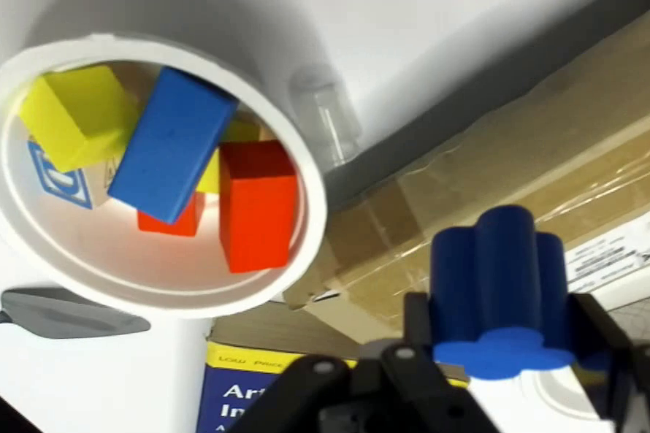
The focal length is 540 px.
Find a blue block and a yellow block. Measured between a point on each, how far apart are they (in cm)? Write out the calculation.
Blue block: pixel (187, 115), depth: about 22.4 cm
Yellow block: pixel (80, 108), depth: about 22.2 cm
Gap across the image: about 4.3 cm
Depth gap = 22.4 - 22.2 = 0.2 cm
Distance = sqrt(gap across the image^2 + depth gap^2) = sqrt(4.3^2 + 0.2^2) = 4.3 cm
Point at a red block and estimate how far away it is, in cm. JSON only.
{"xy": [258, 170], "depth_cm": 24.1}
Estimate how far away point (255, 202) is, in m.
0.247
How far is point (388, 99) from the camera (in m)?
0.289
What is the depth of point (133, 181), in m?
0.233
